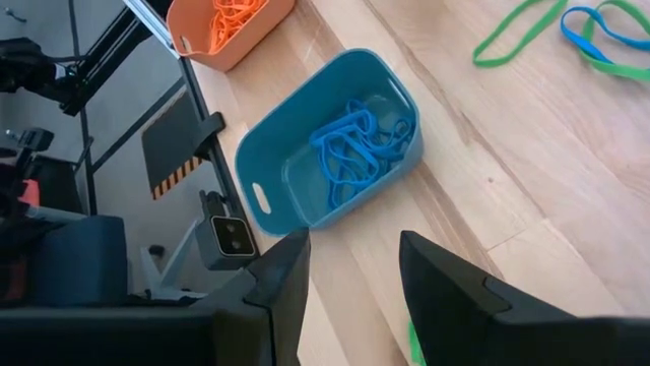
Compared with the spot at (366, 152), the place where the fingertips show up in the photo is lower.
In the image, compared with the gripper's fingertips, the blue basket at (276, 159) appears higher.
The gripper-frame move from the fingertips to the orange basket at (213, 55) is 6 in to the left, 2 in up and 12 in forward.
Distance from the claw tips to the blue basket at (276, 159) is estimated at 9 in.
